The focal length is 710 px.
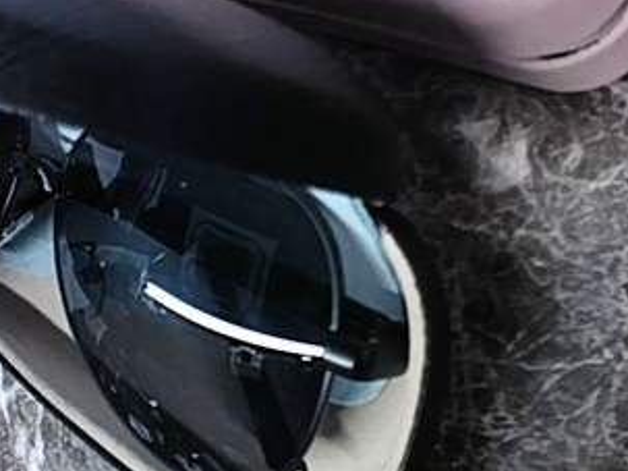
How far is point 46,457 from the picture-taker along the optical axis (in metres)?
0.168

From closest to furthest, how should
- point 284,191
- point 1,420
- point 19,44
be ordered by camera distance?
point 19,44 < point 284,191 < point 1,420

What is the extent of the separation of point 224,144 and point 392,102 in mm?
60

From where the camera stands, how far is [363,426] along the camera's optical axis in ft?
0.304

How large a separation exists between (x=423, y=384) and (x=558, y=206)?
0.033 metres

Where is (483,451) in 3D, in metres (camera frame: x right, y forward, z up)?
(0.024, 0.098, -0.032)

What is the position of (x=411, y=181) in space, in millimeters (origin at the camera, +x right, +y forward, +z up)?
(16, 113, 9)

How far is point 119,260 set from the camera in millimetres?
107

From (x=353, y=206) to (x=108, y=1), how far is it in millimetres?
40

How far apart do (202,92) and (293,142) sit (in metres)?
0.010

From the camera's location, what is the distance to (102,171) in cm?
11.0

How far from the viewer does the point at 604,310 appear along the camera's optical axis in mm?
91

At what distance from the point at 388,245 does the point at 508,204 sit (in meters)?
0.026

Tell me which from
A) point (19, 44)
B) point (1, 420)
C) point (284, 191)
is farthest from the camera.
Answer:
point (1, 420)

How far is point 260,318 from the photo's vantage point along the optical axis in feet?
0.311

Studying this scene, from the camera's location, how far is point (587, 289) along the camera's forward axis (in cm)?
9.3

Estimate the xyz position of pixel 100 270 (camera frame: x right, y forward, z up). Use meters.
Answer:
(-0.034, 0.110, -0.006)

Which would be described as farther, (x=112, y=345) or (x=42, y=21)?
(x=112, y=345)

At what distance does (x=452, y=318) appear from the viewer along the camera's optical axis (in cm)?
10.5

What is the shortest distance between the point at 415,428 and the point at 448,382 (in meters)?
0.017

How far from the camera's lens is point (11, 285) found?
13.9 centimetres

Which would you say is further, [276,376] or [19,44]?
[276,376]

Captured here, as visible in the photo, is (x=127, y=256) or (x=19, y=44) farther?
(x=127, y=256)
